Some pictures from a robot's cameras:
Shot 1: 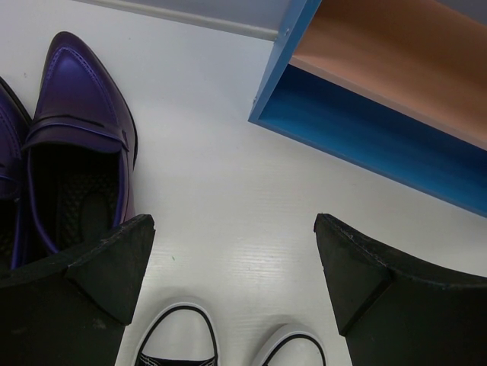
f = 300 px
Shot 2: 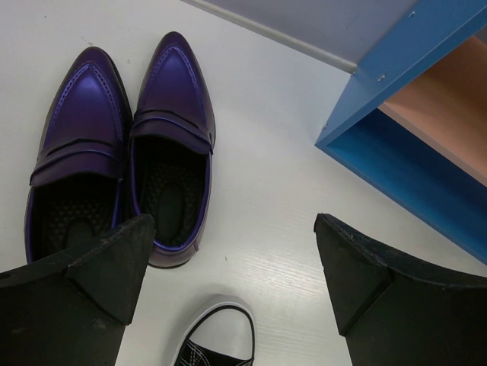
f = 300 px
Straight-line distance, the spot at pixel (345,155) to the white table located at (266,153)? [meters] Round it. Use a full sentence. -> The spot at pixel (345,155) and the white table located at (266,153) are 0.12 meters apart.
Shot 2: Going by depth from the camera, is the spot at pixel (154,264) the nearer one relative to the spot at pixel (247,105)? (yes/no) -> yes
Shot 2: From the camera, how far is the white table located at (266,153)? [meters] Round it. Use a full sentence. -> The camera sees the white table located at (266,153) at a depth of 0.43 meters.
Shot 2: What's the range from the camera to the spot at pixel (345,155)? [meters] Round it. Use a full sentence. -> In camera coordinates, the spot at pixel (345,155) has a depth of 0.45 meters.
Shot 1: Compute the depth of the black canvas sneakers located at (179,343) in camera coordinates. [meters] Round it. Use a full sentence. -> The z-distance from the camera to the black canvas sneakers located at (179,343) is 0.29 meters.
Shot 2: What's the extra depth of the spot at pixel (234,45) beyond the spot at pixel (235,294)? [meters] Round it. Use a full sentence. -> With the spot at pixel (235,294) set to zero depth, the spot at pixel (234,45) sits at 0.09 meters.
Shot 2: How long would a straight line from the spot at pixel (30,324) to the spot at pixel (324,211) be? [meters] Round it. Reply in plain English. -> Straight-line distance, the spot at pixel (30,324) to the spot at pixel (324,211): 0.40 meters.
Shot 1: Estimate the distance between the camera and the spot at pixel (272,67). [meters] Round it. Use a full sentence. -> The estimated depth of the spot at pixel (272,67) from the camera is 0.34 meters.
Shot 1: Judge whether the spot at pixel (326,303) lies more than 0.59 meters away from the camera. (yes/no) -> no
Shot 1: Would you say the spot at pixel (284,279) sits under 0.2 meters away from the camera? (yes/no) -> no
